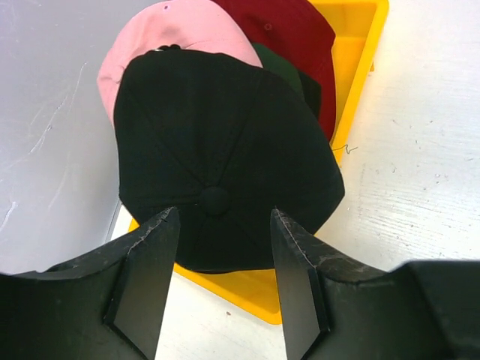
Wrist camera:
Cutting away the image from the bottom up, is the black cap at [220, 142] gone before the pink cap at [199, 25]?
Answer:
yes
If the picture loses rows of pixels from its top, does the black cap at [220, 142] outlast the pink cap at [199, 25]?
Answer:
yes
